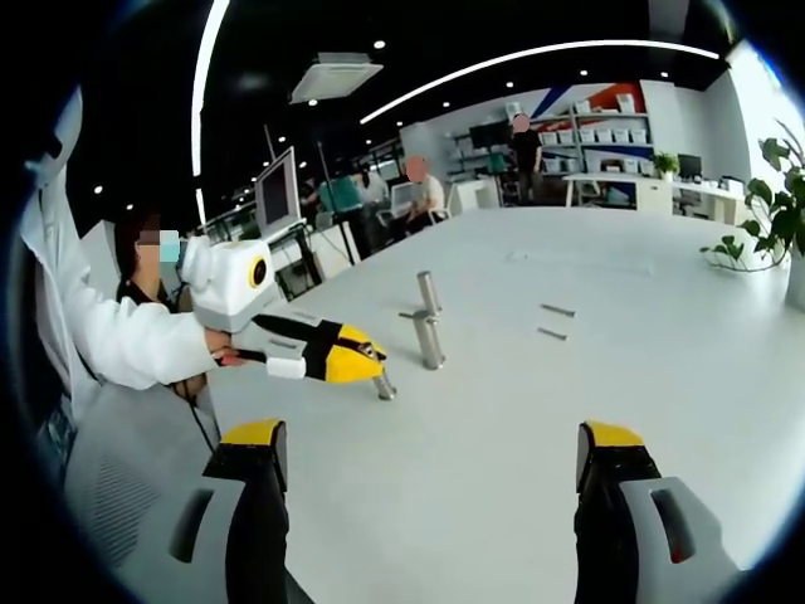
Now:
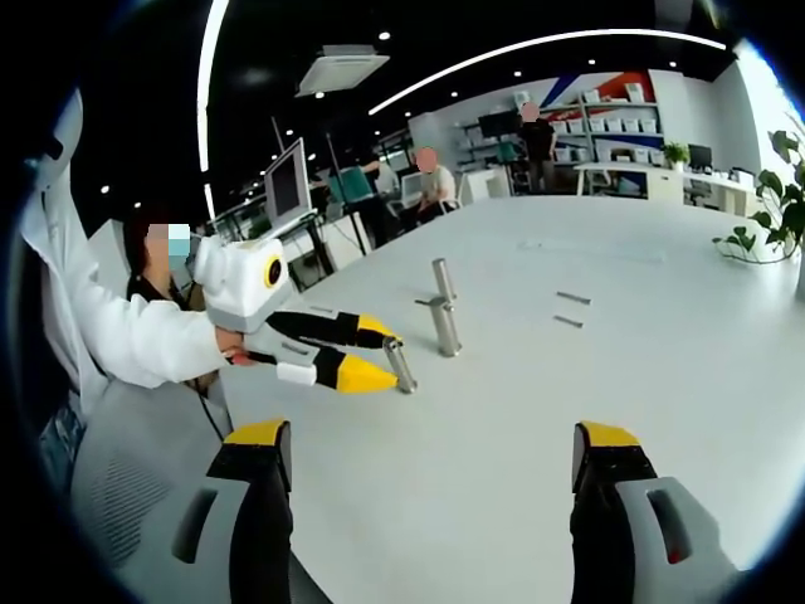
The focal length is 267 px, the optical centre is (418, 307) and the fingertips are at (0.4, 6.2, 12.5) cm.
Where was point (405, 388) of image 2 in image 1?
[385, 395]
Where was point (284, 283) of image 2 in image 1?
[270, 285]
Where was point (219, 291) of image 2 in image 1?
[205, 289]
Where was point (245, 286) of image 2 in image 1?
[230, 284]
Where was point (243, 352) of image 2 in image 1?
[232, 352]
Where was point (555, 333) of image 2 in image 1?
[542, 345]
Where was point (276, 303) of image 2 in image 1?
[260, 305]
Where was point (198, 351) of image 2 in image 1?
[186, 351]
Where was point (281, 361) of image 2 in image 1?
[270, 357]
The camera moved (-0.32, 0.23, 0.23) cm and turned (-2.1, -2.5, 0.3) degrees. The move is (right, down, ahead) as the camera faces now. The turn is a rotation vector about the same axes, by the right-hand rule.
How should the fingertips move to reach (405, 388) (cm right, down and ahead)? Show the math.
Same point in image 1: (385, 395)
Lens distortion: small
Corrected for the turn = (385, 395) rotated by (2.1, 2.5, -0.3) degrees = (398, 384)
Disparity in x = 398 - 405 = -7 px, too small to triangulate
Estimated depth ~ 24.9 cm
Right of the camera ~ -1.3 cm
Down from the camera ~ 7.7 cm
Offset = (right, down, depth) - fingertips = (-1.3, 7.7, 24.9) - (0.4, 6.2, 12.5) = (-1.7, 1.5, 12.4) cm
Between the fingers? no
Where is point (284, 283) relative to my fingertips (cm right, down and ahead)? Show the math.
Same point in image 1: (270, 285)
Lens distortion: too large to triangulate
Estimated depth ~ 22.3 cm
Right of the camera ~ -12.3 cm
Down from the camera ~ -2.2 cm
Offset = (right, down, depth) - fingertips = (-12.3, -2.2, 22.3) - (0.4, 6.2, 12.5) = (-12.7, -8.4, 9.8) cm
Between the fingers? no
